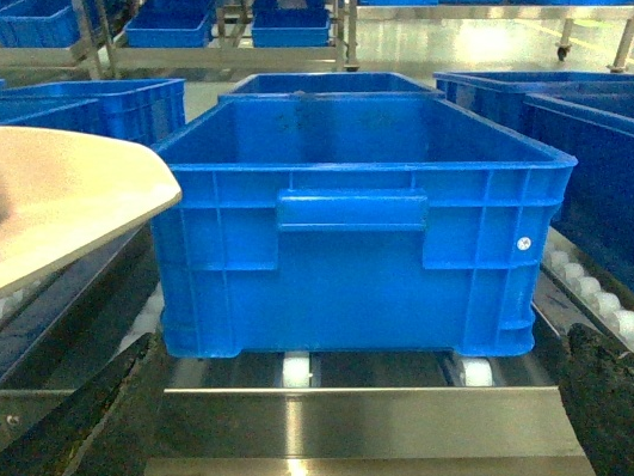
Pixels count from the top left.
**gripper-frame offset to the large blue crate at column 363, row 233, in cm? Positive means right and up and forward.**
2.4, -9.0, 23.1

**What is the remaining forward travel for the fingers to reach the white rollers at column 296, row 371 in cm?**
21.7

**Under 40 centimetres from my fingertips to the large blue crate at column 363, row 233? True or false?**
true

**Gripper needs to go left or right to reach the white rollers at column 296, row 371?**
left

